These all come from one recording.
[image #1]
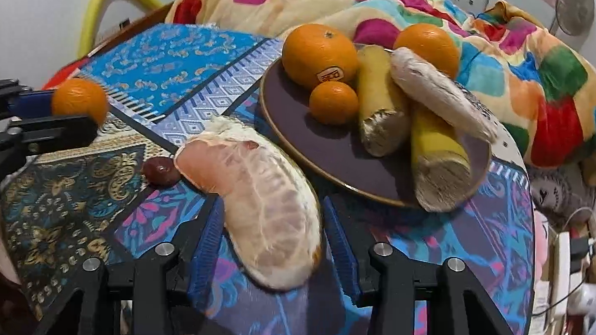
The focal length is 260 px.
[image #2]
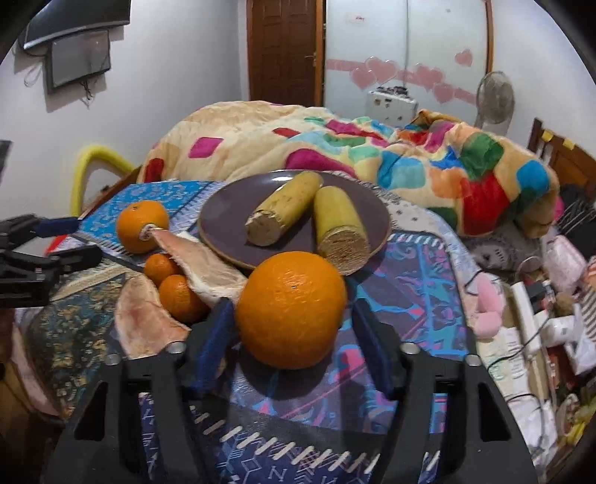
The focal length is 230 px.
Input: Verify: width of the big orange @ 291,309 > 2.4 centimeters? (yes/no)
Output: Yes
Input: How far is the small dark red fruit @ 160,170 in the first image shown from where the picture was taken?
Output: I'd estimate 15 centimeters.
